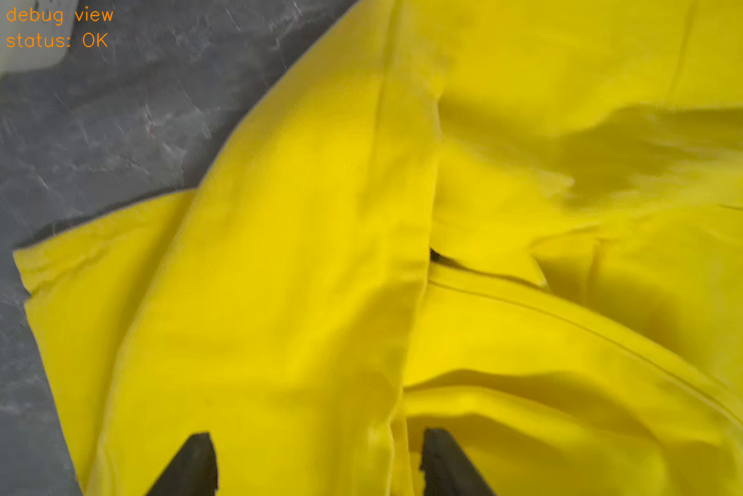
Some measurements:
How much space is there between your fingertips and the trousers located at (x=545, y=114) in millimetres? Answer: ~243mm
